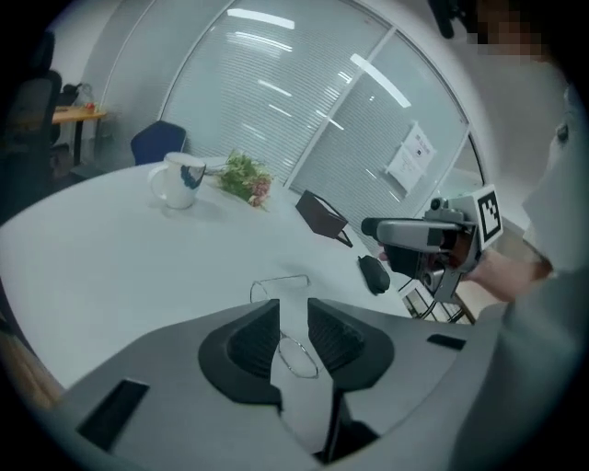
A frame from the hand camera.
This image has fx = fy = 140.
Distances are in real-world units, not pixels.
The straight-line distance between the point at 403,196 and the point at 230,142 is 1346 mm.
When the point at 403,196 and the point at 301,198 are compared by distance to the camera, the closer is the point at 301,198.
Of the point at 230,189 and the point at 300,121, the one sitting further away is the point at 300,121.
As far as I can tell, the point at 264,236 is 314 mm from the camera.
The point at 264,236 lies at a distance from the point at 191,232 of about 152 mm.
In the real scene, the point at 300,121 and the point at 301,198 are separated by 528 mm, point to point.
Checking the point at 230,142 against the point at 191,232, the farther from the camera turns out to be the point at 230,142.
